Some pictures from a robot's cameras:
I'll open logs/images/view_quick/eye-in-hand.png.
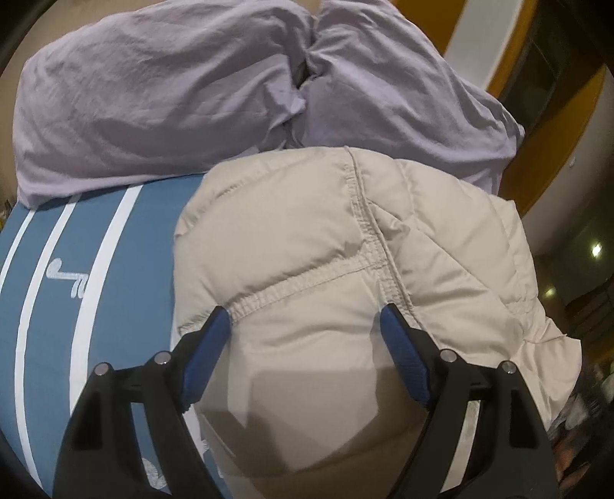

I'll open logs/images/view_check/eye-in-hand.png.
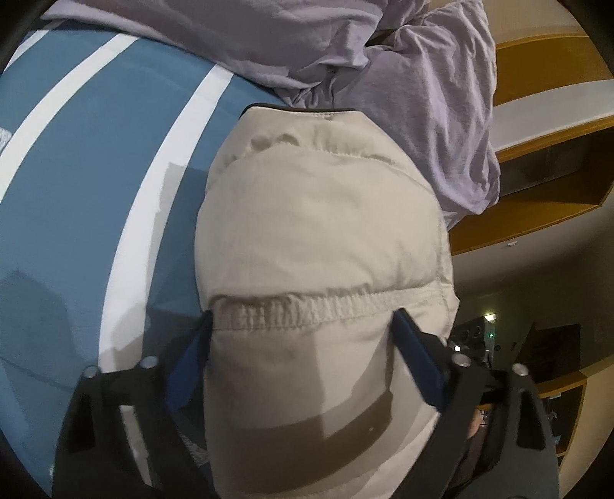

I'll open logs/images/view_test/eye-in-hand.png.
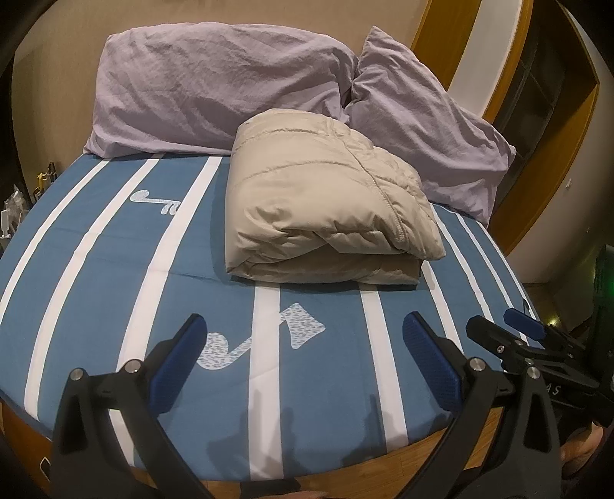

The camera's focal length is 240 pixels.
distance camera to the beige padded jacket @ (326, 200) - 21.9cm.
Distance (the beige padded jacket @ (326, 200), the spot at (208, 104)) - 33.5cm.
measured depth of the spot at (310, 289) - 27.4cm.
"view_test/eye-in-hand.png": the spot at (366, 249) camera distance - 24.0cm.
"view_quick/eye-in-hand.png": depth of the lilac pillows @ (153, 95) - 21.6cm.
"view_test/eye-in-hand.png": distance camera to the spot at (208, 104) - 35.7cm.
